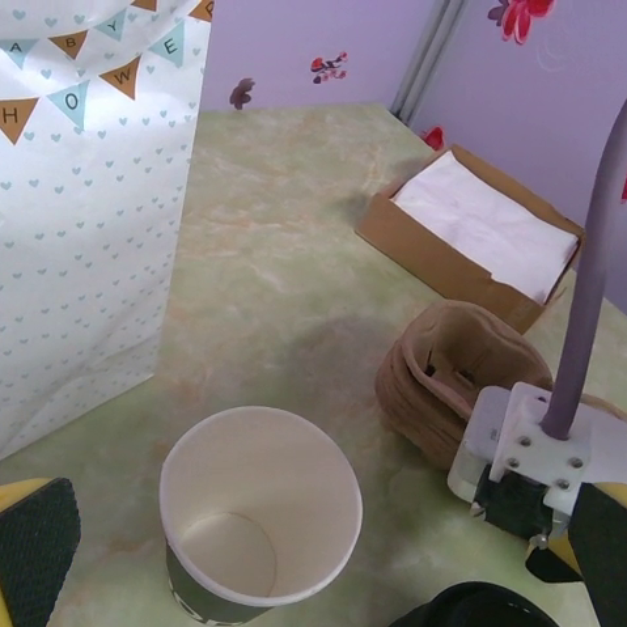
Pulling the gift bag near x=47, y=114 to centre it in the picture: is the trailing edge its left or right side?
left
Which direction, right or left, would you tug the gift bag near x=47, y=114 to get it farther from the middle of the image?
left
